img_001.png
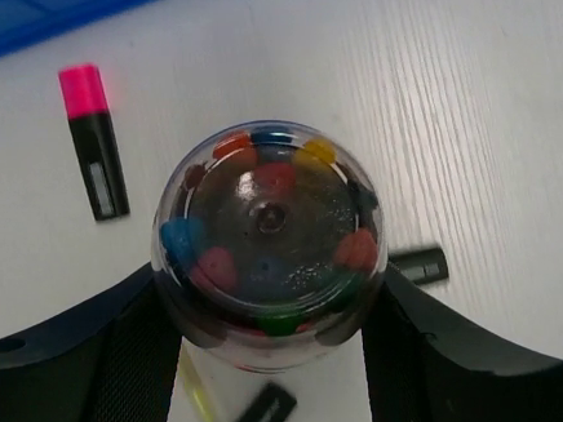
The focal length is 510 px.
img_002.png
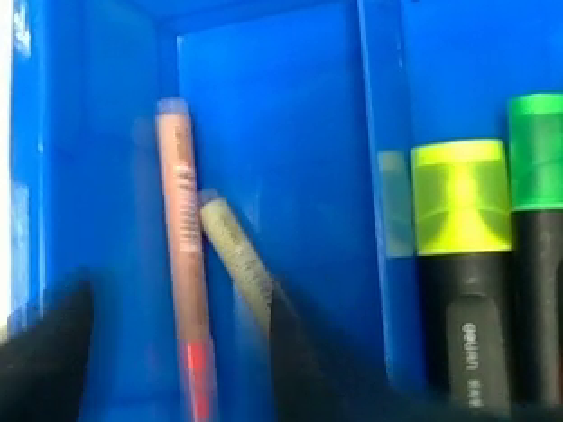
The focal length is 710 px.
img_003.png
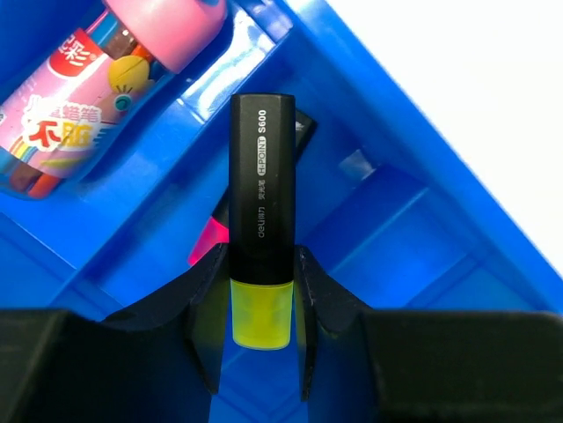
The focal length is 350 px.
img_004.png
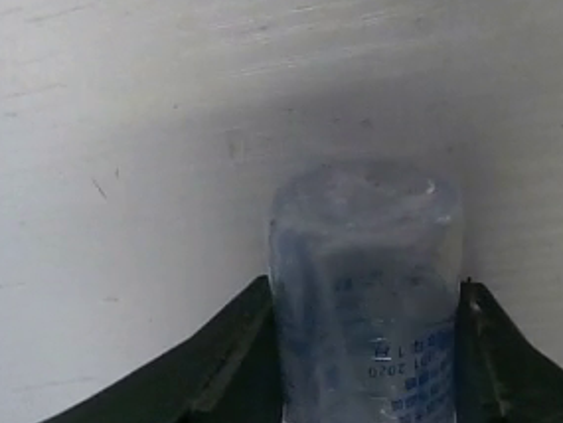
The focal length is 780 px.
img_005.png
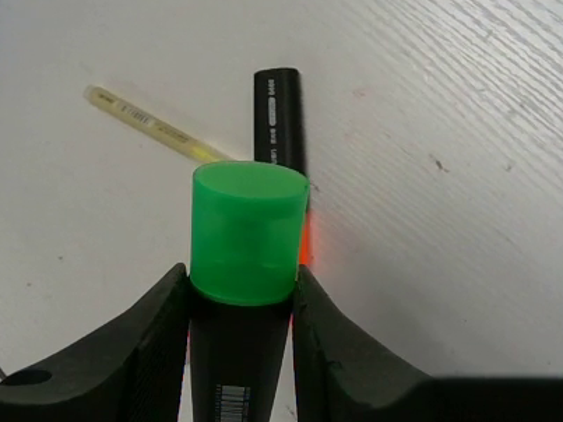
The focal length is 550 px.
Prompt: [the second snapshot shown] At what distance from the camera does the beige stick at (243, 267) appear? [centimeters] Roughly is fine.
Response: That's 23 centimetres.

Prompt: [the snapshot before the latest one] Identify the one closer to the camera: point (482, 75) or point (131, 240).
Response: That's point (482, 75).

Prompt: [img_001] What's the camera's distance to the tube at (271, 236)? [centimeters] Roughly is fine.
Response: Maybe 9 centimetres.

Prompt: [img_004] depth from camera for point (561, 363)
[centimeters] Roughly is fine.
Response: Roughly 15 centimetres from the viewpoint.

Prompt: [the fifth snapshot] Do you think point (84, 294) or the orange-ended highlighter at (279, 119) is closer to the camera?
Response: Pretty sure it's the orange-ended highlighter at (279, 119).

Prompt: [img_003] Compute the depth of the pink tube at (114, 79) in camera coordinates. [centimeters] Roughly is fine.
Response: It's roughly 15 centimetres from the lens.

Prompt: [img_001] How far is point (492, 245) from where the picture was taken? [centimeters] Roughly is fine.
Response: It's about 32 centimetres away.

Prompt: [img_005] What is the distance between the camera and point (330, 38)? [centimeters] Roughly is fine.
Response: 27 centimetres.

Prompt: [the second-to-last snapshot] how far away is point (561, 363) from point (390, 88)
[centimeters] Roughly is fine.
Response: Roughly 7 centimetres in a straight line.

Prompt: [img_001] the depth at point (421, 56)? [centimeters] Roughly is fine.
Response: Looks like 31 centimetres.

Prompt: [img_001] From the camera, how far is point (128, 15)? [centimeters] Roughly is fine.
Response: Its depth is about 34 centimetres.

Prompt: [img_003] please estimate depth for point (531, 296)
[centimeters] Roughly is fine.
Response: Point (531, 296) sits about 15 centimetres away.

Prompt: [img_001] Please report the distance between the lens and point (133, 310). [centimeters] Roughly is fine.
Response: About 10 centimetres.

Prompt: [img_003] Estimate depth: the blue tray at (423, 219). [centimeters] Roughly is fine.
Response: 21 centimetres from the camera.

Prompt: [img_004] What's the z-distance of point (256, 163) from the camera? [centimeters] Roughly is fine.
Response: 14 centimetres or so.

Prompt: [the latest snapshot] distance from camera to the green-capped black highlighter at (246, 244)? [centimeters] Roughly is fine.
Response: Its depth is about 12 centimetres.

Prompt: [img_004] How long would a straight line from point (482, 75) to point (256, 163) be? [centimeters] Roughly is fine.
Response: Just about 4 centimetres.

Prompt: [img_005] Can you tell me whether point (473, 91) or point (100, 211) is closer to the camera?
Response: Point (473, 91), by the look of it.

